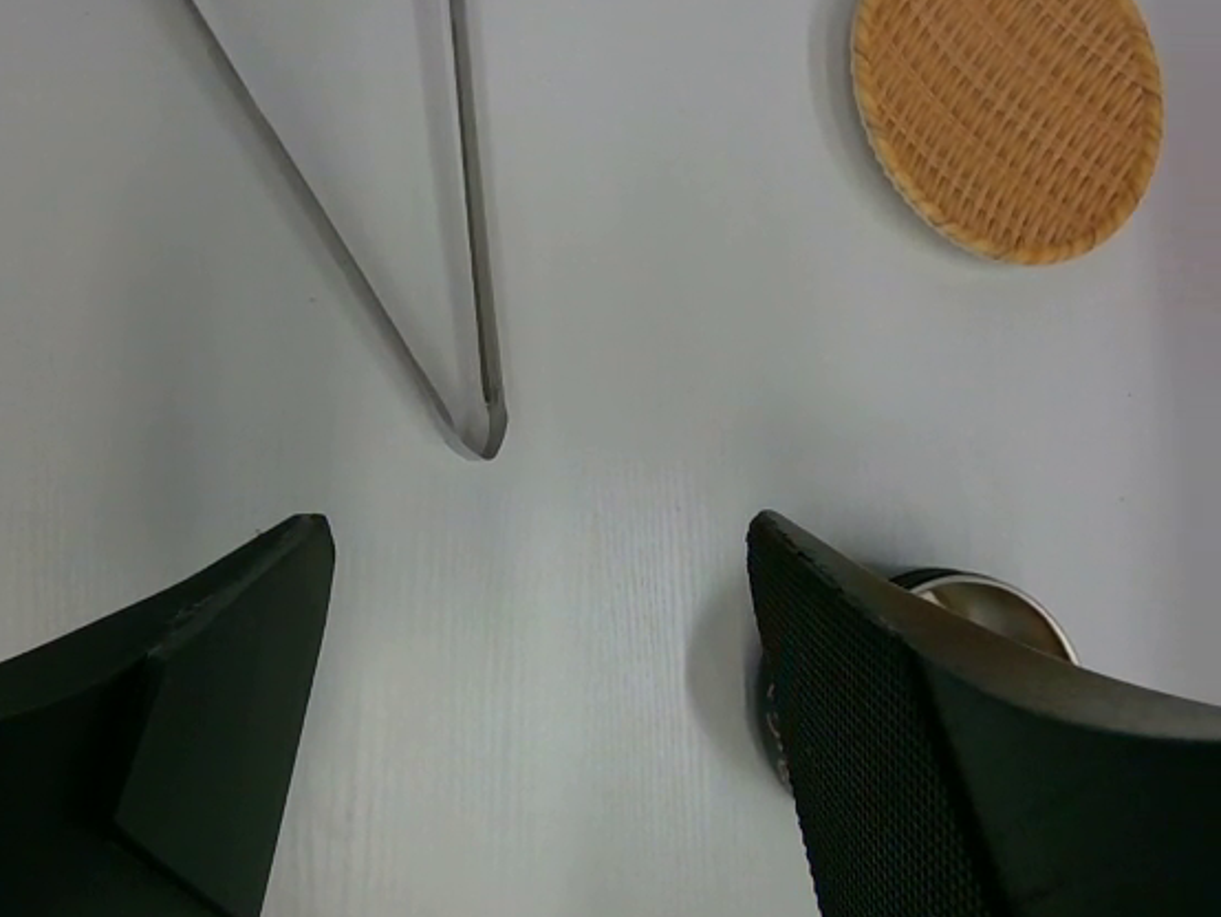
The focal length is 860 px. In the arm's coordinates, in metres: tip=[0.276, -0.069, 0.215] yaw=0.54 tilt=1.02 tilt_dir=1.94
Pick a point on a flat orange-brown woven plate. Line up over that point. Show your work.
Flat orange-brown woven plate: pixel (1003, 80)
Going straight down, the gripper lands at: (405, 536)
Error right in the picture ≈ 0.291 m
Error up in the picture ≈ 0.222 m
Picture right, in the arm's axes = (cos(yaw), sin(yaw)) = (cos(0.54), sin(0.54)) = (0.858, 0.514)
Picture up, in the arm's axes = (-sin(yaw), cos(yaw)) = (-0.514, 0.858)
Move = error right × picture right + error up × picture up = 0.291 × (0.858, 0.514) + 0.222 × (-0.514, 0.858) = (0.136, 0.340) m
Goal = tip + move = (0.276, -0.069) + (0.136, 0.340) = (0.412, 0.271) m
Length of the move = √(0.136² + 0.340²) = 0.366 m
Lined up before the move (within 0.02 m)? 0.366 ≥ 0.02, so no
